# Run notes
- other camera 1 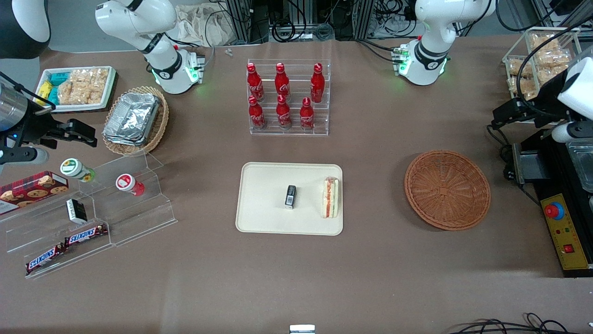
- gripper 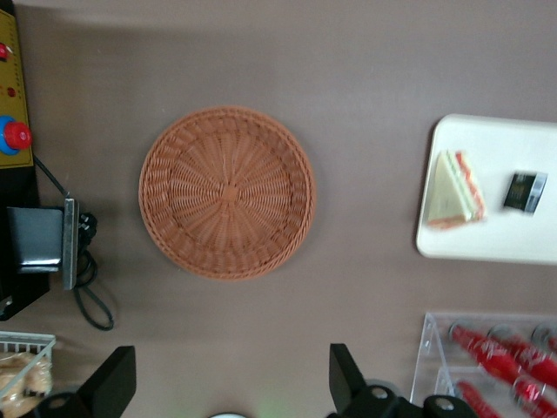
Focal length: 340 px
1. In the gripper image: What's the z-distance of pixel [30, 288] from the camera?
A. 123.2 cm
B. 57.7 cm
B
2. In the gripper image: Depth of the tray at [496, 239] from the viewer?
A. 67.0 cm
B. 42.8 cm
A
